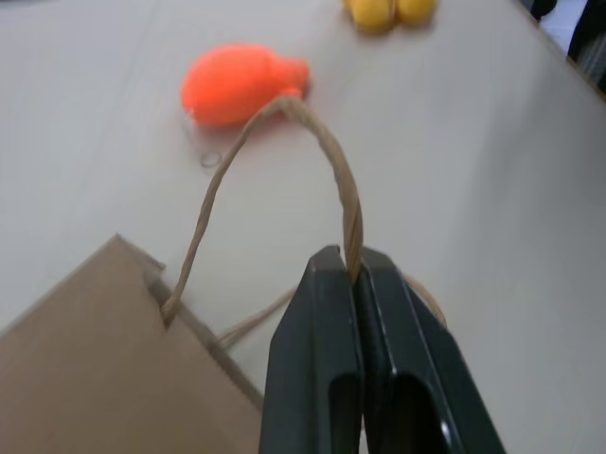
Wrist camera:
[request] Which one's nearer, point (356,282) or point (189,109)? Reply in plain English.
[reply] Between point (356,282) and point (189,109), the one that comes first in depth is point (356,282).
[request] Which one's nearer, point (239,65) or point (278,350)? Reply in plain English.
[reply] Between point (239,65) and point (278,350), the one that comes first in depth is point (278,350).
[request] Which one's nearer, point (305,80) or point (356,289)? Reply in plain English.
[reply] Between point (305,80) and point (356,289), the one that comes first in depth is point (356,289).
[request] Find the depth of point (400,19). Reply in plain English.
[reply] Relative to the camera, point (400,19) sits at a depth of 38.8 centimeters.
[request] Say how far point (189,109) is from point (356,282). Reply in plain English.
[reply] The vector from point (189,109) to point (356,282) has a length of 25.8 centimeters.
